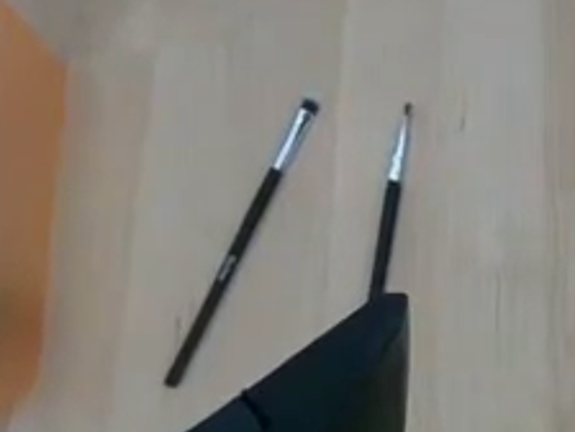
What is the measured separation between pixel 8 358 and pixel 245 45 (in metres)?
0.17

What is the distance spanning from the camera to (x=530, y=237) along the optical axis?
0.34 meters

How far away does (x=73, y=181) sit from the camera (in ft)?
1.37

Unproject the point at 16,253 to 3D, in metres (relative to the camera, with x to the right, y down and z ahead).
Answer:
(-0.113, 0.015, 0.385)

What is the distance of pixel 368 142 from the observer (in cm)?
37.4

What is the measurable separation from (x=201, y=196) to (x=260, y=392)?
1.045ft

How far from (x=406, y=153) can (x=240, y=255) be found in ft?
0.28

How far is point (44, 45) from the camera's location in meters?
0.41

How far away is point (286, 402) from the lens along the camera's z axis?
0.247 ft

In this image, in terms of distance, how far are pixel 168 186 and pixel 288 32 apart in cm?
9.2

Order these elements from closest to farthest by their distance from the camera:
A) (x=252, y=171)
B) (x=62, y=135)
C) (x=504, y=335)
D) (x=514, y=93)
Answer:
(x=504, y=335) → (x=514, y=93) → (x=252, y=171) → (x=62, y=135)

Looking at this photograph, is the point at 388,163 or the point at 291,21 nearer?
the point at 388,163

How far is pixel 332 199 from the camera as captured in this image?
373mm

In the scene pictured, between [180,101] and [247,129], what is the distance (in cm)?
3.8

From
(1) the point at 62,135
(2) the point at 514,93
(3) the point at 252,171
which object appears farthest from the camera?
(1) the point at 62,135

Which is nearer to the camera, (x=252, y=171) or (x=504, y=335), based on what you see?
(x=504, y=335)

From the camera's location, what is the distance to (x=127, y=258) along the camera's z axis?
39.8cm

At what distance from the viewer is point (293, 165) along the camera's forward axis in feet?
1.25

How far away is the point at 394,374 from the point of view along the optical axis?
0.09m

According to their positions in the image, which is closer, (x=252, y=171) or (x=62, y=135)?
(x=252, y=171)

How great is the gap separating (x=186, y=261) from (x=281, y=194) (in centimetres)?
5.2

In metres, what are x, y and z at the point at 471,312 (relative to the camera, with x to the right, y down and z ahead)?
(0.077, 0.040, 0.340)

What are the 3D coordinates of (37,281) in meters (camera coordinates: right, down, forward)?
(-0.108, 0.029, 0.400)
